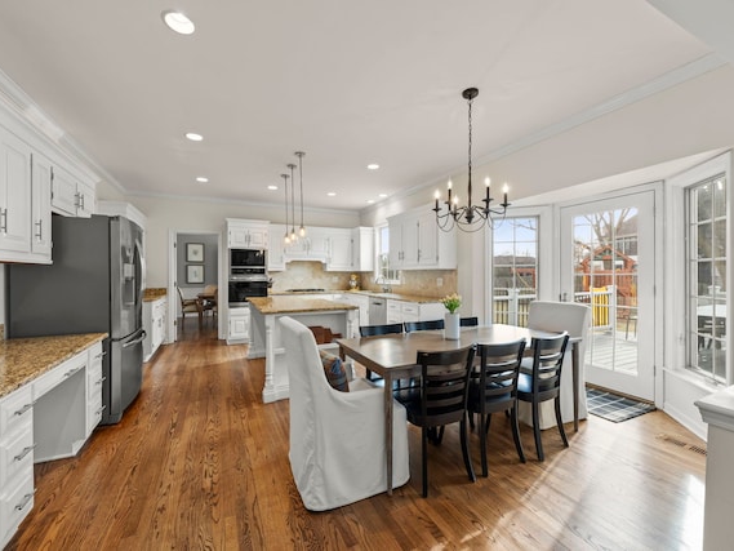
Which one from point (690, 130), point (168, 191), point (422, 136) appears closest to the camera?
point (690, 130)

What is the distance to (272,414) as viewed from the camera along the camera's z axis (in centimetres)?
311

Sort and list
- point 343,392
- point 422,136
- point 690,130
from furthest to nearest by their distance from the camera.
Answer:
point 422,136
point 690,130
point 343,392

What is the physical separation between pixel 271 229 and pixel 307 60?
4.60m

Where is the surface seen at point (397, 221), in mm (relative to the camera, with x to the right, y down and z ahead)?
(506, -908, 5672)

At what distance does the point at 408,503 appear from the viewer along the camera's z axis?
1936mm

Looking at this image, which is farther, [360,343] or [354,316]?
[354,316]

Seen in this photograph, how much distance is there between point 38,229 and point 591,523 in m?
3.86

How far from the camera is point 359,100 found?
2.82 m

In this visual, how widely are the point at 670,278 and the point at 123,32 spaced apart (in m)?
4.61

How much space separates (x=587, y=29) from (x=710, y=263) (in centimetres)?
217

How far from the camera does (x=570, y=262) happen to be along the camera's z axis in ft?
13.0

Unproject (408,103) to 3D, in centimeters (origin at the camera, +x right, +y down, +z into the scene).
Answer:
(35, -147, 290)

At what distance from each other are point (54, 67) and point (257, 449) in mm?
3095

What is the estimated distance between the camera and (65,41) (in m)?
2.03

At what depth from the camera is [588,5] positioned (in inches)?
73.5

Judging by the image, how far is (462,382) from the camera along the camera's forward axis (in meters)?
2.12

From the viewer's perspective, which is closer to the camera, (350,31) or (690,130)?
(350,31)

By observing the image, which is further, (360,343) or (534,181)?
(534,181)

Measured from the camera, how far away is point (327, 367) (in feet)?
6.73

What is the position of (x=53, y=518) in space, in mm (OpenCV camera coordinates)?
(-1701, 1314, 1762)

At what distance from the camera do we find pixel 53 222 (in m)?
2.54

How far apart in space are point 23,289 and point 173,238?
3796 millimetres
